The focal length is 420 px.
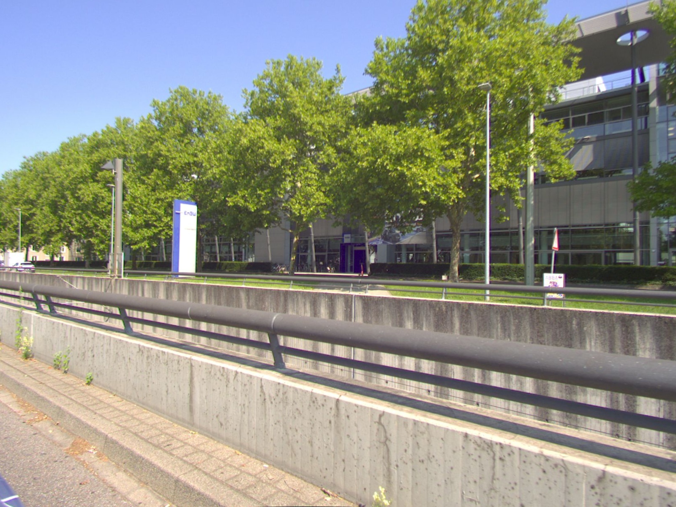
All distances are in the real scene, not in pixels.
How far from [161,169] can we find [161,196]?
191 inches

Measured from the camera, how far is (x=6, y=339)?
6.33m

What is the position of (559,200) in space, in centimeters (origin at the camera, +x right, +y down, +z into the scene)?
(2042, -484, 4062)

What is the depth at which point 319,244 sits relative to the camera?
2615 inches

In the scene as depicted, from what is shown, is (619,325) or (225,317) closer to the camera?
(619,325)

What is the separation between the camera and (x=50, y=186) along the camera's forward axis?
56.3 metres

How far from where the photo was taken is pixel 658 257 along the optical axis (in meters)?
35.0

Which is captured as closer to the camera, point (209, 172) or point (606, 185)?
point (209, 172)

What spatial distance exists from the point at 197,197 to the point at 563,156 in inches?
1218

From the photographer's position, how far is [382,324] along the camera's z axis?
1121cm

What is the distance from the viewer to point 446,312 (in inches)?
403

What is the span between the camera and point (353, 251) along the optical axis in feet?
174

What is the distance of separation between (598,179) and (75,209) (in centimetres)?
5279

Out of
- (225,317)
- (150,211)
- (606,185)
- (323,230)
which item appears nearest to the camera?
(225,317)

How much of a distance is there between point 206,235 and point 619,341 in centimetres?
3844

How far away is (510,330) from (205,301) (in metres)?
11.1

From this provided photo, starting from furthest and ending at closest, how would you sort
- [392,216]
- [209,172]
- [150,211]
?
[150,211], [209,172], [392,216]

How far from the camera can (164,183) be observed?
36471mm

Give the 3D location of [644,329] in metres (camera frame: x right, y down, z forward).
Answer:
(5.50, 1.33, 7.99)

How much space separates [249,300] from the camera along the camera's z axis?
14.6m

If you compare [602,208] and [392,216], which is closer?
[392,216]

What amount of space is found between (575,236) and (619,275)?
20.4 meters

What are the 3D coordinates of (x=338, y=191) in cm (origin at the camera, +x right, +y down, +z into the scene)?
(-2, -410, 2876)
